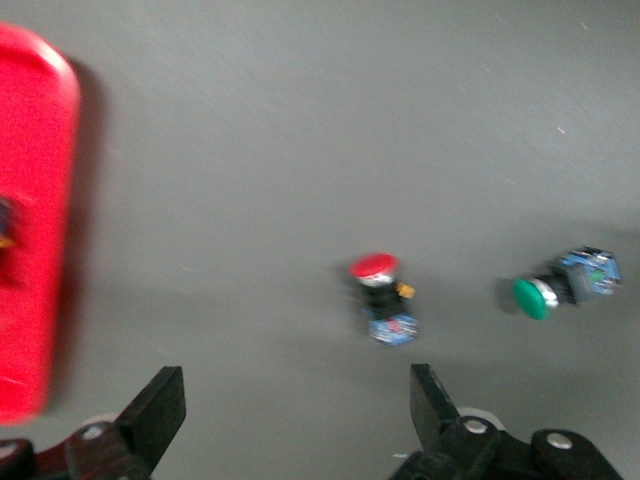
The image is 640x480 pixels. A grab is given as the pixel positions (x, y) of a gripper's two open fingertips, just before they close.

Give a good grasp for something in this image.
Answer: [[353, 307], [422, 285]]

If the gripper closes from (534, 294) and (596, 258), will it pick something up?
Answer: No

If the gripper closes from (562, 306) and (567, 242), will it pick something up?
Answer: Yes

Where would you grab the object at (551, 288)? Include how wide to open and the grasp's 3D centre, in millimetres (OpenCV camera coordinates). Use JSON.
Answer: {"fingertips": [[557, 244], [571, 307]], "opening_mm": 62, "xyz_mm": [216, 29, 344]}

